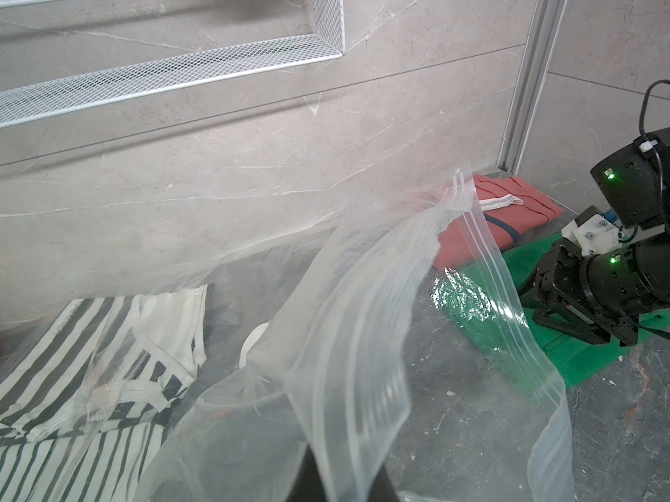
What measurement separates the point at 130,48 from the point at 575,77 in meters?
0.718

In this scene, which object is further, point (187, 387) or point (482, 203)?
point (482, 203)

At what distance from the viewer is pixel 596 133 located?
529 mm

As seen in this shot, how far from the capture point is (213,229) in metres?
0.541

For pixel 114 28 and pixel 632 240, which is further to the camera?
pixel 114 28

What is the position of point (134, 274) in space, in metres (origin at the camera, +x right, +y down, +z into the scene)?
(-0.349, 0.037, 0.530)

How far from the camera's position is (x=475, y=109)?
1.998 feet

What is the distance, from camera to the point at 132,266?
52.2 cm

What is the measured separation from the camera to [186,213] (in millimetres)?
508

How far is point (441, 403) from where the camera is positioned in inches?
13.22

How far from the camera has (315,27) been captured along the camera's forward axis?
420 millimetres

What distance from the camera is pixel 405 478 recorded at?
0.960 feet

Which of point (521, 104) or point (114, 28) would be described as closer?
point (114, 28)

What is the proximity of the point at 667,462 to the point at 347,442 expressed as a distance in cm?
39.9

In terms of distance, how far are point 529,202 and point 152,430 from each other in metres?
0.665

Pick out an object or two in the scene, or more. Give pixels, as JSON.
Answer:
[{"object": "bag", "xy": [355, 330]}]

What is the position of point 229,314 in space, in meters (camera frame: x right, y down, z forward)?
(-0.161, 0.090, 0.464)

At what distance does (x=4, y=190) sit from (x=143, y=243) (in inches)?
6.65
